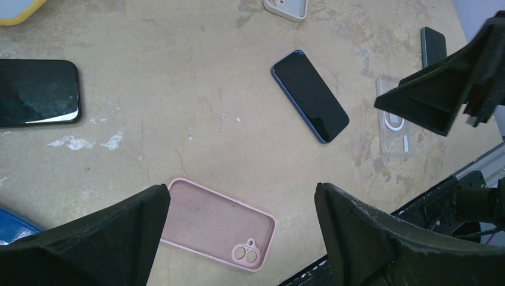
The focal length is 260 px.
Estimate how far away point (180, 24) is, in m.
0.343
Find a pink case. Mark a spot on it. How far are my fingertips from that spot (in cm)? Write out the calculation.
Where the fingertips would meet: at (242, 188), depth ≈ 14.8 cm
Pink case: at (216, 226), depth ≈ 32.4 cm
Ahead = object depth - fingertip depth = 32.4 - 14.8 = 17.6 cm
Right of the fingertips ≈ -4.3 cm
Down from the fingertips ≈ 7.8 cm
Distance = √(ahead² + right² + down²) = √(17.6² + (-4.3)² + 7.8²) = 19.7 cm
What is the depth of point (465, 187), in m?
0.492
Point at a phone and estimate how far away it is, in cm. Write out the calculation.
Pixel: (295, 74)
Opposite edges: (284, 58), (337, 134)
Size in pixels = √((337 - 284)² + (134 - 58)²) = 93 px
Real size ≈ 14.6 cm
Distance from the camera = focal length × real size / size in pixels = 260 × 14.6 / 93 = 40.8 cm
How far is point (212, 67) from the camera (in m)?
0.352
